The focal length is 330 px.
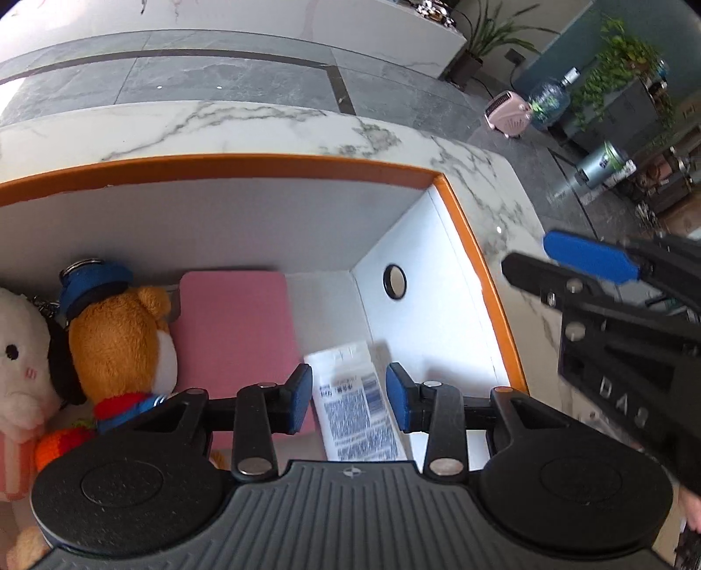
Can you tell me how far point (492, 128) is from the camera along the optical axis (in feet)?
4.85

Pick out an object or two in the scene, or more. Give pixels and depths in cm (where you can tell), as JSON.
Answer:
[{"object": "orange bear", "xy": [118, 333], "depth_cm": 11.5}, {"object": "white plush", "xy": [21, 358]}, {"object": "orange-rimmed white box", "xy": [478, 272], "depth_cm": 14.9}]

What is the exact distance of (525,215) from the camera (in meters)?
0.41

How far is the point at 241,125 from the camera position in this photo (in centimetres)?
26.3

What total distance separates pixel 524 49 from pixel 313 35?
1.43 m

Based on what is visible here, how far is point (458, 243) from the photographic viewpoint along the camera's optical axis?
0.16m

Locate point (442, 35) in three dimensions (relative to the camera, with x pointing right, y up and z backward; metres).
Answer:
(0.435, 1.225, -1.164)

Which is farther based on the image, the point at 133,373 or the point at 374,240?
the point at 374,240

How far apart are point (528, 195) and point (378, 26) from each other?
1050 mm

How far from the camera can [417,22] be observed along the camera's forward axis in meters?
1.09

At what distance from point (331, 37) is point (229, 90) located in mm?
649

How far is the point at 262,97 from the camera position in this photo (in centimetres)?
86.1

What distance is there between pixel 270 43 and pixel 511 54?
1.55 metres

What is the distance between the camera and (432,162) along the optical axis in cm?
35.6

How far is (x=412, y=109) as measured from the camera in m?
1.18

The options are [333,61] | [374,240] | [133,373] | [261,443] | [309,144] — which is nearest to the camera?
[261,443]

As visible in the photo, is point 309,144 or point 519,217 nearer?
point 309,144

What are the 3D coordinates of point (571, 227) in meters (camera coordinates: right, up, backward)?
(1.206, 0.355, -1.482)
